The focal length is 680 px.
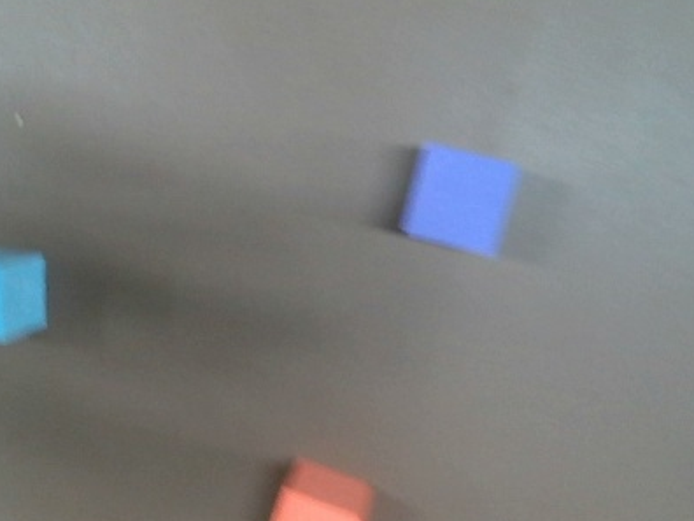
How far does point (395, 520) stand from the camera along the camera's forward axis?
0.54 meters

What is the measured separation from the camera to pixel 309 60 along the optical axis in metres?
0.50

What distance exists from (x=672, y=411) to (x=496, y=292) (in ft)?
0.51

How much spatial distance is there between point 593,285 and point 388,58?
0.22 metres

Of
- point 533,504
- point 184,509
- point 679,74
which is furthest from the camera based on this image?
point 184,509

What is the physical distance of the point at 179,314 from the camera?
1.779 ft

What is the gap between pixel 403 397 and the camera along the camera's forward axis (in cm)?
52.8

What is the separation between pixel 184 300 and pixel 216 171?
107 millimetres

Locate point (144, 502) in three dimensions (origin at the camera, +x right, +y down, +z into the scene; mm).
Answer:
(-178, 213, 571)

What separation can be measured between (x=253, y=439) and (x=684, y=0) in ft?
1.44

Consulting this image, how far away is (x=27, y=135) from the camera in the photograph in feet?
1.76

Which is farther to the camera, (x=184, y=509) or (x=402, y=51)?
(x=184, y=509)

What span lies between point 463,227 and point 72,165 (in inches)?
12.25

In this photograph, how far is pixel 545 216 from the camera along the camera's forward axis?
1.625 ft

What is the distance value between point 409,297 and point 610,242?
146 millimetres

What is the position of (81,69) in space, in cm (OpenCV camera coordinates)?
(-20.5, -14.7, 52.3)

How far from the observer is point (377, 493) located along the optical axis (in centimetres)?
54.3

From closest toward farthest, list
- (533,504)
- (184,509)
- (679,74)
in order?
(679,74) < (533,504) < (184,509)

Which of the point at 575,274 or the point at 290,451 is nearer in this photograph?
the point at 575,274

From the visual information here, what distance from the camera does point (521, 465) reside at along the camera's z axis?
1.718 feet

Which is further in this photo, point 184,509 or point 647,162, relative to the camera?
point 184,509

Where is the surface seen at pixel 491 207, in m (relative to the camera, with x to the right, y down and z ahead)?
(0.092, -0.033, 0.444)

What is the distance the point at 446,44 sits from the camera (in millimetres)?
488
